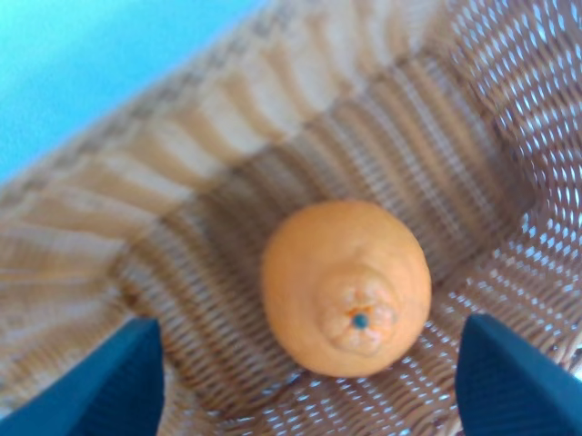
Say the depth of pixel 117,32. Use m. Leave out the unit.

0.287

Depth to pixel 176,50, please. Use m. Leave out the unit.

0.289

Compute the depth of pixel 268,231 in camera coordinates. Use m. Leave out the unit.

0.291

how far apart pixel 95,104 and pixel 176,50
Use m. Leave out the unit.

0.050

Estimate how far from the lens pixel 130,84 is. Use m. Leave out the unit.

0.288

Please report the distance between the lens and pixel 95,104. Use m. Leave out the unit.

0.289

